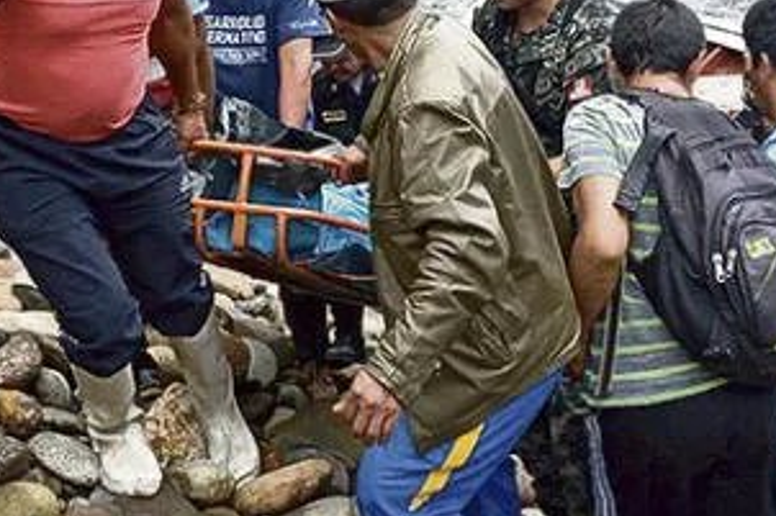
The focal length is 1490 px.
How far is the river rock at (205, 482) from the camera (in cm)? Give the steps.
Edge pixels: (181, 461), (225, 503)
Actual size ≈ 14.5 cm
Apparent size = √((225 - 181)² + (503 - 461)²) = 61 px
Depth = focal length × actual size / apparent size = 1490 × 14.5 / 61 = 354.2 cm
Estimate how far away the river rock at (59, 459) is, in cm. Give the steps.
Edge pixels: (28, 440), (99, 479)
Actual size ≈ 18.9 cm
Apparent size = √((99 - 28)² + (479 - 440)²) = 81 px
Depth = focal length × actual size / apparent size = 1490 × 18.9 / 81 = 347.7 cm
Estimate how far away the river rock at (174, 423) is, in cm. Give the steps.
Edge pixels: (163, 389), (188, 462)
Actual size ≈ 18.9 cm
Apparent size = √((188 - 163)² + (462 - 389)²) = 77 px
Depth = focal length × actual size / apparent size = 1490 × 18.9 / 77 = 365.7 cm
